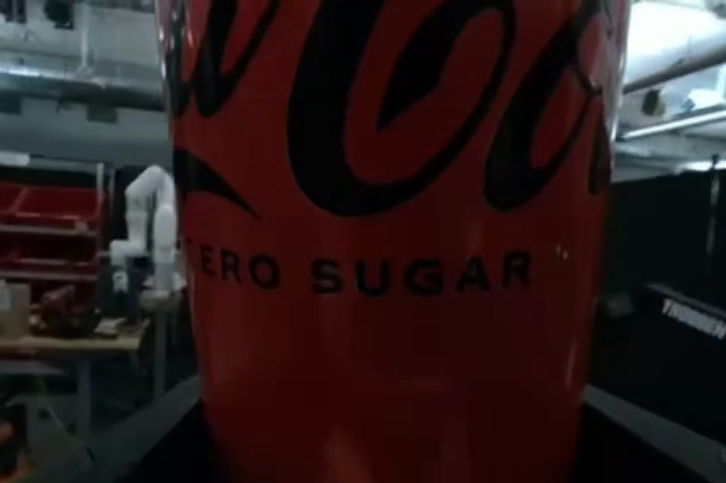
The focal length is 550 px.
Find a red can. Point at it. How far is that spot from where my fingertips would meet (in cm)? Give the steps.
Where the fingertips would meet: at (385, 405), depth ≈ 11.0 cm
Red can: at (392, 124), depth ≈ 6.2 cm
Forward = object depth - fingertip depth = 6.2 - 11.0 = -4.8 cm
Right of the fingertips ≈ -0.4 cm
Down from the fingertips ≈ -4.0 cm
Straight-line distance = sqrt(forward^2 + right^2 + down^2) = sqrt((-4.8)^2 + (-0.4)^2 + (-4.0)^2) = 6.3 cm
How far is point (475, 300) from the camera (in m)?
0.069
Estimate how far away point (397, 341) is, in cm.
6.9
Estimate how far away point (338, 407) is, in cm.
7.3
